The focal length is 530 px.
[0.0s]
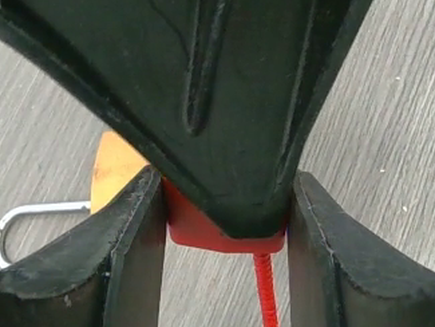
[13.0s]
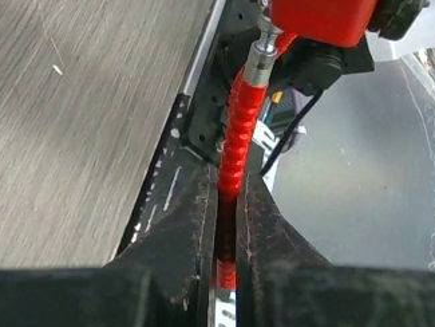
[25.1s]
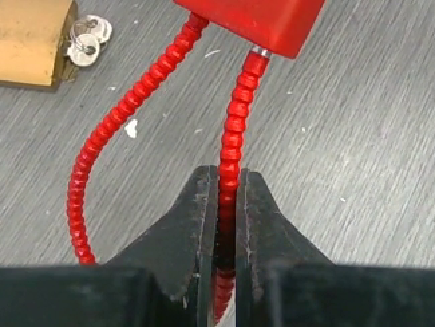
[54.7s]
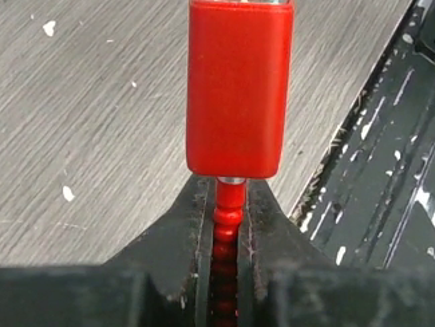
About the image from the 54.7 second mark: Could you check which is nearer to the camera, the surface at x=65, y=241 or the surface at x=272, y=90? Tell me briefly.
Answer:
Closer: the surface at x=272, y=90
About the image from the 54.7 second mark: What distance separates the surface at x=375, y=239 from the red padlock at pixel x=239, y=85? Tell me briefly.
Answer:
They're about 28.2 cm apart.
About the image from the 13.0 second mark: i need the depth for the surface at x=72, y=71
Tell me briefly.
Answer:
Maybe 36.7 cm.
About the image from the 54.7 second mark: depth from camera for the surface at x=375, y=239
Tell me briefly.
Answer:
Close to 34.4 cm.
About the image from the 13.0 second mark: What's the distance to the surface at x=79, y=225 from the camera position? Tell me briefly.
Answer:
It's 35.3 cm away.
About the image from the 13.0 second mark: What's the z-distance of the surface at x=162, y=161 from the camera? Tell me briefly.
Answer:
Approximately 41.3 cm.
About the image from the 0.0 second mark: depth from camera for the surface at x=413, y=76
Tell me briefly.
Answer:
It's roughly 29.3 cm from the lens.
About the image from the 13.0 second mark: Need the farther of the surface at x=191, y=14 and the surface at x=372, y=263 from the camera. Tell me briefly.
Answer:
the surface at x=372, y=263
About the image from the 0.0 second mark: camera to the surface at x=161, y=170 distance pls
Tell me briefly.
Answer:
Looks like 10.6 cm.
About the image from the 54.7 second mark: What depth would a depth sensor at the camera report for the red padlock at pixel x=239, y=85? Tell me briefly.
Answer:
8.7 cm, roughly.
